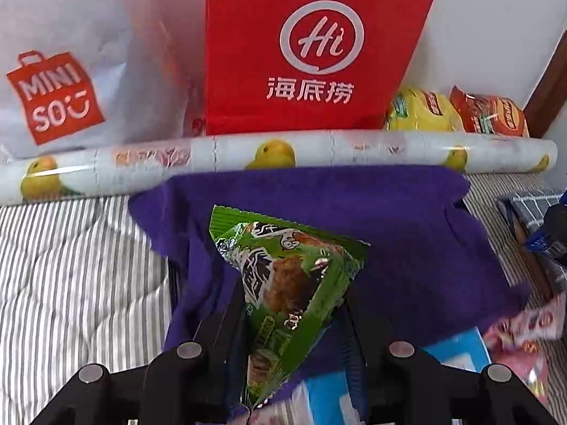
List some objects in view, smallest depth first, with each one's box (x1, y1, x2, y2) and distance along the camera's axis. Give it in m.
pink candy packet: [483, 294, 565, 351]; 0.194 m
pink candy packet: [490, 343, 549, 406]; 0.207 m
red paper bag: [6, 51, 105, 145]; 0.243 m
purple cloth: [129, 166, 528, 385]; 0.329 m
yellow chip bag: [384, 87, 463, 131]; 0.443 m
red chip bag: [449, 86, 529, 137]; 0.501 m

